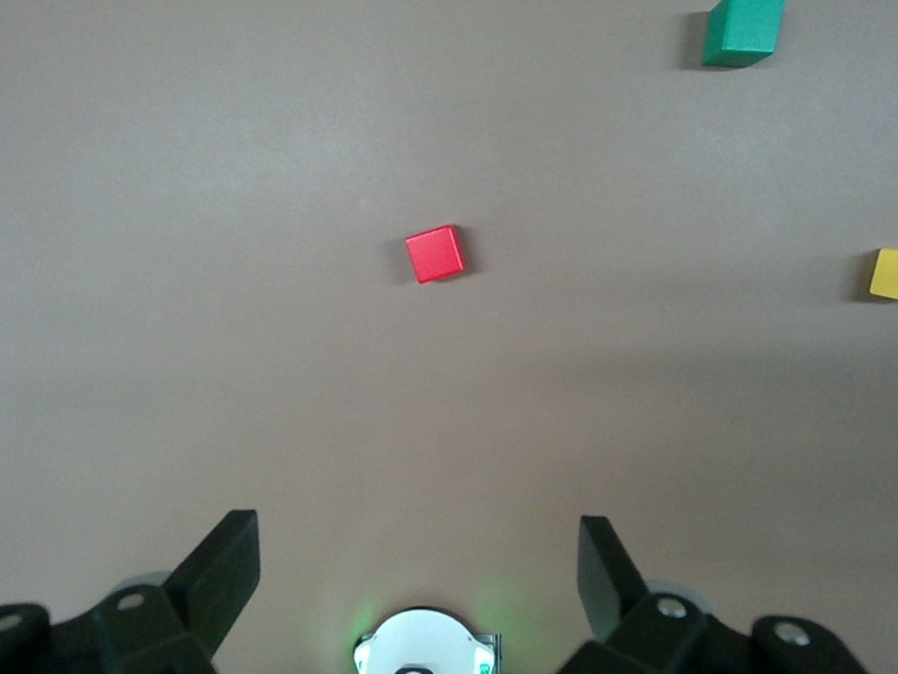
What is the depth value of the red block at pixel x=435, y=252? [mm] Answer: 564 millimeters
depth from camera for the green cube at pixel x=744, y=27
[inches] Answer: 19.5 inches
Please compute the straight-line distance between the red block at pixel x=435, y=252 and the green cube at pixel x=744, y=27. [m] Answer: 0.354 meters
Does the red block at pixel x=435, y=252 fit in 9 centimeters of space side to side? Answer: yes
